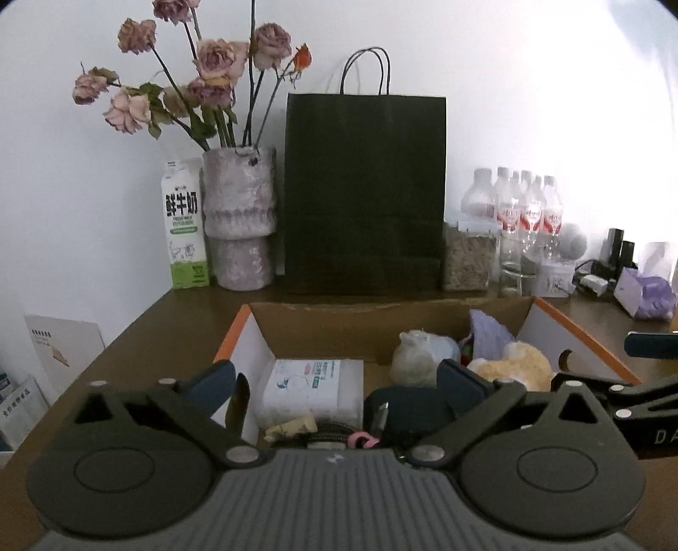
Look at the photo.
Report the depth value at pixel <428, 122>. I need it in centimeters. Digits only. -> 42.7
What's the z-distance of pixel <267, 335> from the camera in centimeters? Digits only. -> 32.1
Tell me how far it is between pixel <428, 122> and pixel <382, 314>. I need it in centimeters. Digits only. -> 31.5
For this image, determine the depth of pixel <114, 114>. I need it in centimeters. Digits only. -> 31.2
